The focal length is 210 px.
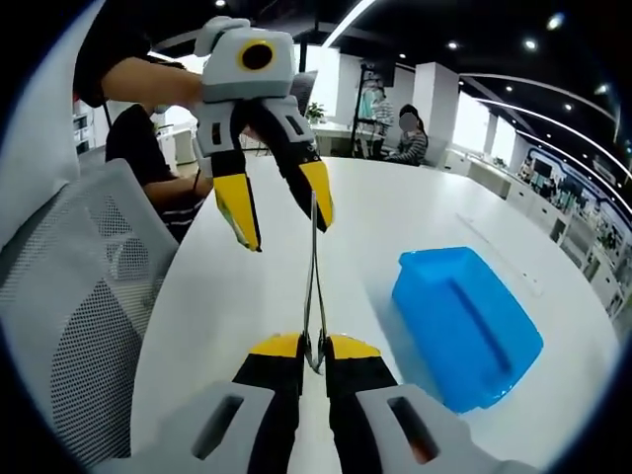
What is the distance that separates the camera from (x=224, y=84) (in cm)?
11.2

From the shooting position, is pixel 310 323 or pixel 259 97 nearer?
pixel 259 97

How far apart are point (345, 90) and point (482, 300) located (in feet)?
15.264

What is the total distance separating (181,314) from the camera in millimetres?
169

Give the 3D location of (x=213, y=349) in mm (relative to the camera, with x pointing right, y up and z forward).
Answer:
(-90, -94, 148)

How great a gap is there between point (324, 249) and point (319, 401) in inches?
7.50

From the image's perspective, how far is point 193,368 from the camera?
0.127 metres

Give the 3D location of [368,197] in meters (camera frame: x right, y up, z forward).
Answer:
(0.114, 0.095, 0.442)

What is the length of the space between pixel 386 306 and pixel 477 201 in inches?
24.98

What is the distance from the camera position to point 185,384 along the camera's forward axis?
113mm

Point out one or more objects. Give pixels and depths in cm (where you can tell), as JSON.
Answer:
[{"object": "container", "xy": [465, 327], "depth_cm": 17.6}, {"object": "mesh office chair", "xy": [79, 297]}]

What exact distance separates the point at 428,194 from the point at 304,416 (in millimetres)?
583

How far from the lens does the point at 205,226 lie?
0.984ft

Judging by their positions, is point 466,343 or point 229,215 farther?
point 466,343

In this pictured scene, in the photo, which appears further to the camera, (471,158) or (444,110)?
(444,110)

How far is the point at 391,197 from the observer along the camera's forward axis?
1.516 ft

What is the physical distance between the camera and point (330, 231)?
12.43 inches

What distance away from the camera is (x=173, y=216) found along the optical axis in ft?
2.170
